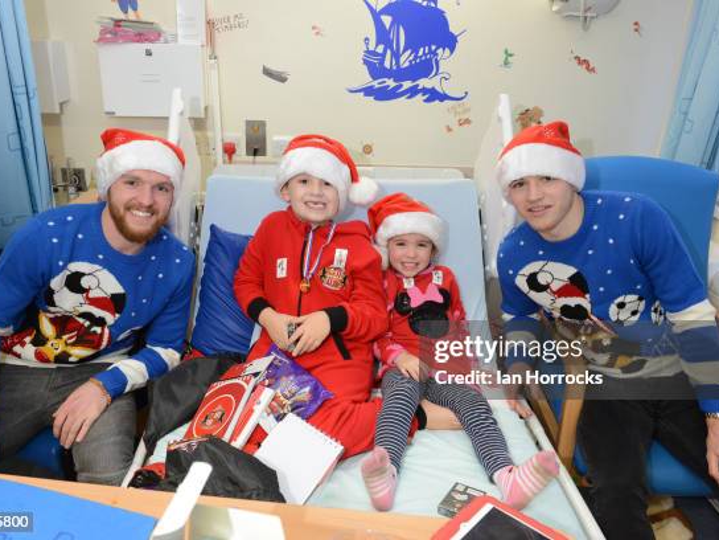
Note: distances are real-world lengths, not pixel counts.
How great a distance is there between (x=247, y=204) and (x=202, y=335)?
56 centimetres

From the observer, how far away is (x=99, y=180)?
1591 millimetres

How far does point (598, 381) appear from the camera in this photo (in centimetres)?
161

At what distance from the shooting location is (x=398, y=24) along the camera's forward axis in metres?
2.77

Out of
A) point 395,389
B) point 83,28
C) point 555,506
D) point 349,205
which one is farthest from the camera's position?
point 83,28

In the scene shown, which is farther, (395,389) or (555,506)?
(395,389)

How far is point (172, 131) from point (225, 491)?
1381 millimetres

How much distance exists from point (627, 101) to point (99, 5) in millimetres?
2823

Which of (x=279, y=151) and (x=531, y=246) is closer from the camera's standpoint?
(x=531, y=246)

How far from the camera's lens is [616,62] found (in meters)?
2.85

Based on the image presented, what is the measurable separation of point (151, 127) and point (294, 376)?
77.4 inches

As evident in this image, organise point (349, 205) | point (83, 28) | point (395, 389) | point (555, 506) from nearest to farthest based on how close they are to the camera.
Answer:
1. point (555, 506)
2. point (395, 389)
3. point (349, 205)
4. point (83, 28)

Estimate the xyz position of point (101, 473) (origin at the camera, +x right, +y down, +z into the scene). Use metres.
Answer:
(-0.68, 0.53, 1.40)

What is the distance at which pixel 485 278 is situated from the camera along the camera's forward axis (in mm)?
2171

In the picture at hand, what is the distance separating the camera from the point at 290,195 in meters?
1.89

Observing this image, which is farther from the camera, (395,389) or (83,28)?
(83,28)

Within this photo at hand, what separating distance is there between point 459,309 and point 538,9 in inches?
69.5

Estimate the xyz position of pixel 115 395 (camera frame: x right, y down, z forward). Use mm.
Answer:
(-701, 359, 1532)

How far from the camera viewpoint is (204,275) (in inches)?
78.1

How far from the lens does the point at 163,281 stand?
5.44 ft

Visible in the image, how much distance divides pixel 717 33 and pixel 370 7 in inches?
60.6

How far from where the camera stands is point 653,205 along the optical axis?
1.56 metres

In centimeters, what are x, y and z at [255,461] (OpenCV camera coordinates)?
(-25, 46, 130)
